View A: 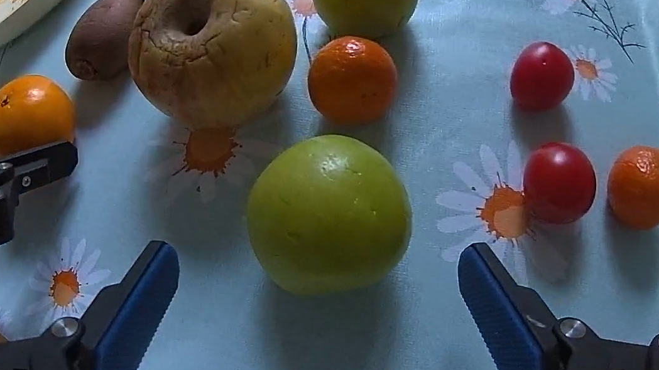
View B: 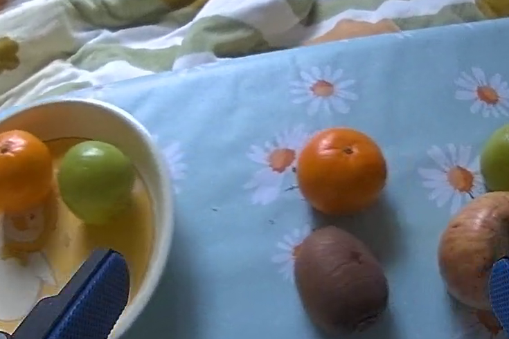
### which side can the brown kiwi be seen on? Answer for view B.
right

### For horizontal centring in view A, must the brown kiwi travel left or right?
right

